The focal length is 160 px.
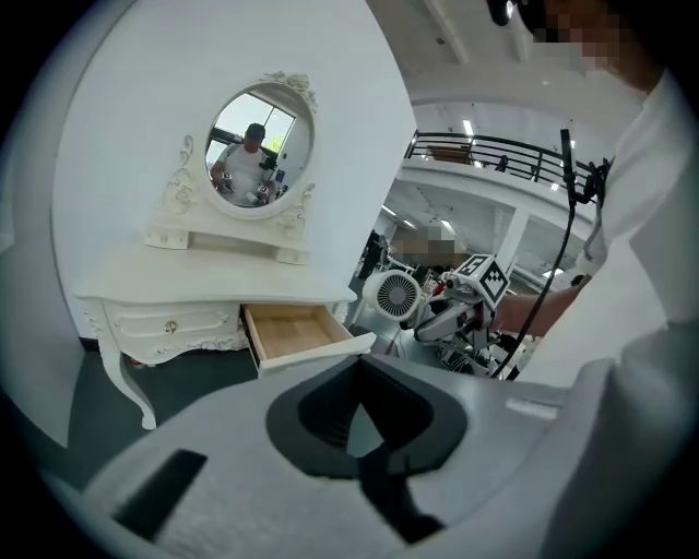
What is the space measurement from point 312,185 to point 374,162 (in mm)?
490

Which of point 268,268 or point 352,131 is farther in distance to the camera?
point 352,131

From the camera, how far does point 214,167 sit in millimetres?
491

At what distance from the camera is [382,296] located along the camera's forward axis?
0.236 meters

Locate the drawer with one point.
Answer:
(305, 351)

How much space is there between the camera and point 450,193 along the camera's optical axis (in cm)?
289.2

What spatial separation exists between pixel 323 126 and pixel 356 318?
122.9 centimetres

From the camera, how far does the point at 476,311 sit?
0.235 meters

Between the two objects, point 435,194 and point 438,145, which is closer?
point 438,145

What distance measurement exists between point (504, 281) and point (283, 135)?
3.235 ft

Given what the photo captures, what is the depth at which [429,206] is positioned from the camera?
4.270 m

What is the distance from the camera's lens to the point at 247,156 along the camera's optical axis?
0.566m

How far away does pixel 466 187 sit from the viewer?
7.542 feet

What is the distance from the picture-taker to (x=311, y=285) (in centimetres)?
70.5

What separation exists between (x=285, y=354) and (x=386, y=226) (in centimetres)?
541.3

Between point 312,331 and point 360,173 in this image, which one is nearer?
point 312,331

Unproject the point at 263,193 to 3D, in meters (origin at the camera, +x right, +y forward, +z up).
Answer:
(-0.433, 0.691, 0.412)

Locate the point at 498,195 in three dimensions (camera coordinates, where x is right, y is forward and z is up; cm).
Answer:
(229.6, 193.8, 130.8)
